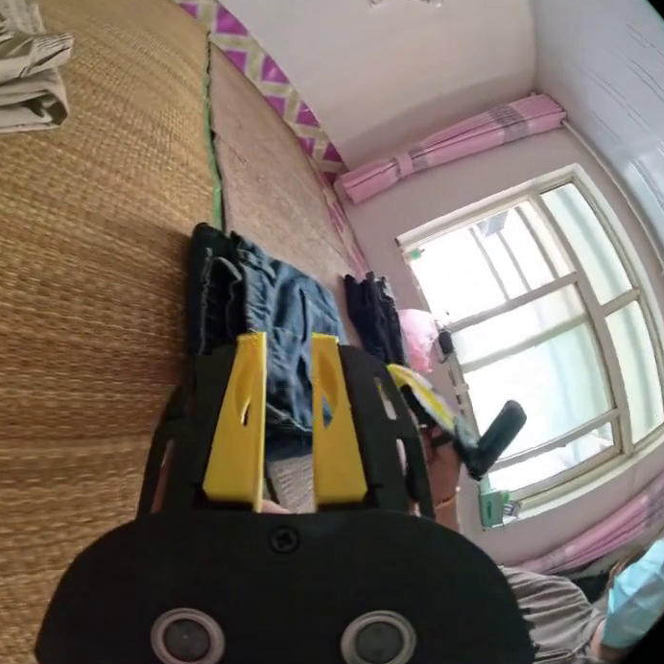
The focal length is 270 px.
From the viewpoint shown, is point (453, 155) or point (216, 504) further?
point (453, 155)

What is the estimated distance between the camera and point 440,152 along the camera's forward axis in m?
2.029

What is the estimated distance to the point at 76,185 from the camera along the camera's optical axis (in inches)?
6.56

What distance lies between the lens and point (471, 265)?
2.231 meters

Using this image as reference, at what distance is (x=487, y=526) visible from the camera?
1.604 metres

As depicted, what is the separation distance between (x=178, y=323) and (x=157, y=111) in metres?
0.424

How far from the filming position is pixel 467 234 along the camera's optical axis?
2.276 meters

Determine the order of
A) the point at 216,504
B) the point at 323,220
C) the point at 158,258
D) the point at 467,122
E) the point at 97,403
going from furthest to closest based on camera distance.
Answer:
the point at 467,122
the point at 323,220
the point at 158,258
the point at 97,403
the point at 216,504

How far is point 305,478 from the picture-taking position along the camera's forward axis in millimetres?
380

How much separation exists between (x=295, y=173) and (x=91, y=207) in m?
1.216

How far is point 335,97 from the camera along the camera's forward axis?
1.692m

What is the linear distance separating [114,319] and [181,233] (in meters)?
0.170

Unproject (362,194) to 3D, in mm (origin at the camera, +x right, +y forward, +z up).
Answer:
(308, 2331, 1263)

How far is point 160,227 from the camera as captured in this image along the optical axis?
0.890ft

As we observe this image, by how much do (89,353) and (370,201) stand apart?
2.595 meters

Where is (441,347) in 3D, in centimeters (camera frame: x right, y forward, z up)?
(86.1, 204.5, -12.0)

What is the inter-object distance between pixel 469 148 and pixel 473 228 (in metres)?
0.752

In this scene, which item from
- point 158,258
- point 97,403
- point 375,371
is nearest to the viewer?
point 375,371

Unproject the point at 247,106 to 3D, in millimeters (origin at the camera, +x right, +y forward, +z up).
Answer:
(-345, 936, 1026)

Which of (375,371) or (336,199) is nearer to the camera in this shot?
(375,371)

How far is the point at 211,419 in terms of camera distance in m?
0.075

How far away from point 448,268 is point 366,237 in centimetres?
78.7

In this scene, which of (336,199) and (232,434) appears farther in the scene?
(336,199)
